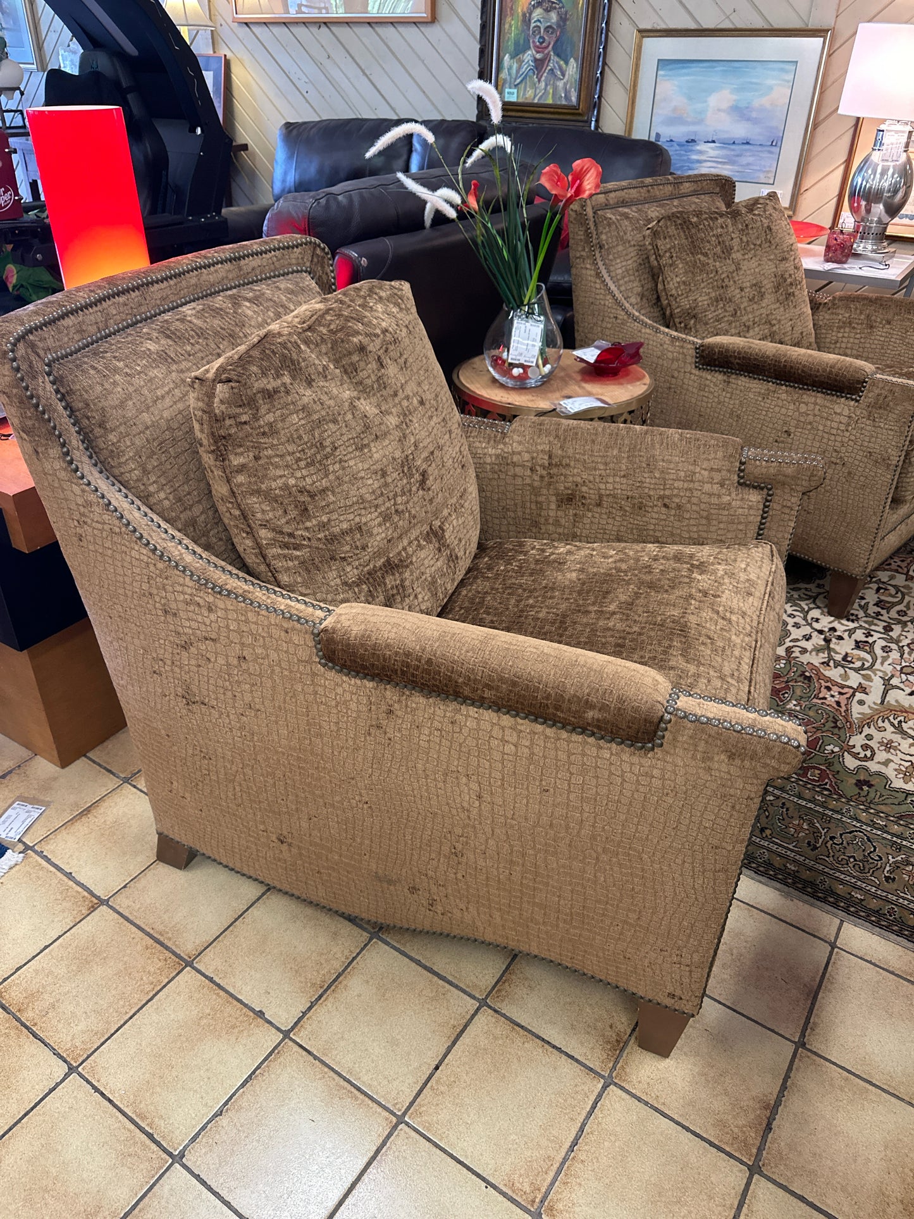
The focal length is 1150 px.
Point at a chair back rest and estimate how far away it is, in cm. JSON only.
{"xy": [632, 221], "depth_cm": 287.6}
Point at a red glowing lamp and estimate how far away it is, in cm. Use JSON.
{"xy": [89, 190], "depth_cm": 212.3}
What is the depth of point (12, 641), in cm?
212.2
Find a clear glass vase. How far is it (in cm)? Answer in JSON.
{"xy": [524, 344], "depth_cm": 253.3}
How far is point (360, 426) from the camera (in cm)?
180.5
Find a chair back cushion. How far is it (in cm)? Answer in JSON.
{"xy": [341, 453], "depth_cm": 177.3}
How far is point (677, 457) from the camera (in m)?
2.14
